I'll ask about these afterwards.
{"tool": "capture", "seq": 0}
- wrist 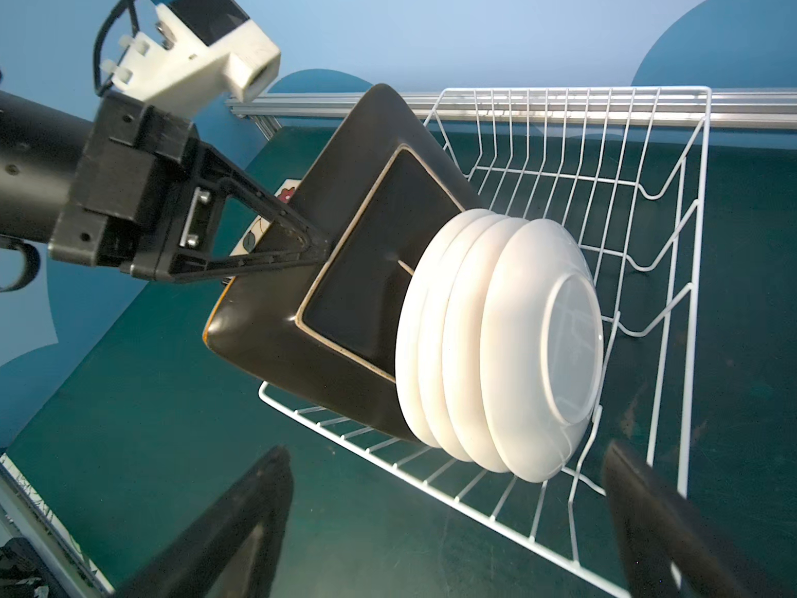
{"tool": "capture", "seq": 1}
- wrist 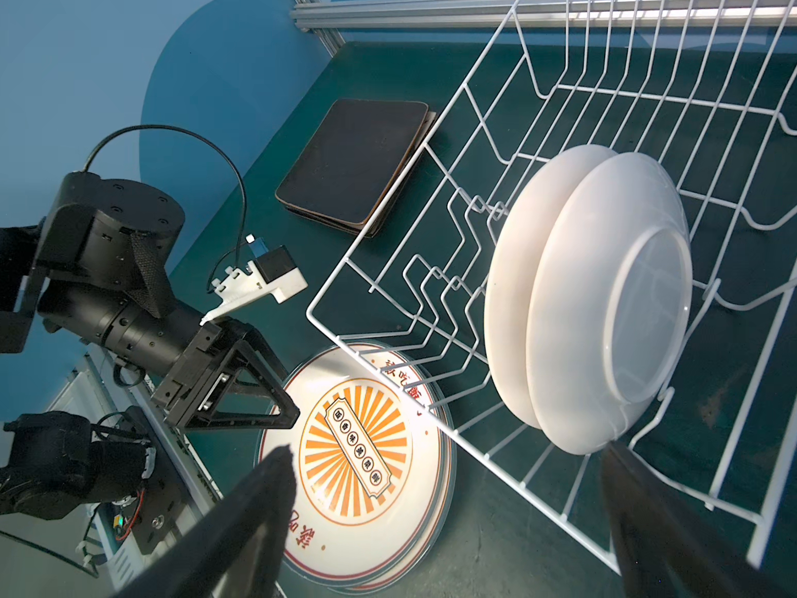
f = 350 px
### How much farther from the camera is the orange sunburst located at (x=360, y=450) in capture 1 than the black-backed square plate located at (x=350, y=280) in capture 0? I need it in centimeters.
12.3

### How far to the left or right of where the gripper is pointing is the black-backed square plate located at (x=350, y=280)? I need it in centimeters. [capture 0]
left: 5.7

